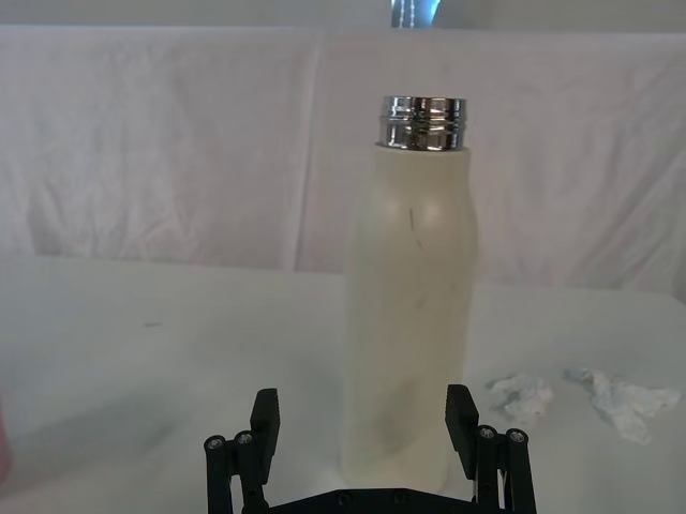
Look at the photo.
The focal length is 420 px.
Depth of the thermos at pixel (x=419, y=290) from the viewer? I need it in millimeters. 189 millimeters
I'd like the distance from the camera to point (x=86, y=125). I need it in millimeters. 595 millimeters
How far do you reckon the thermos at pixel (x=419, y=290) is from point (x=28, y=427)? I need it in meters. 0.302 meters
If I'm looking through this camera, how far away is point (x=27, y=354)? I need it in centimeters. 38.4 centimeters
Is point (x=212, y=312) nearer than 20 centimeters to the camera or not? no
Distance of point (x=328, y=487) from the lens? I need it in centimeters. 25.7 centimeters
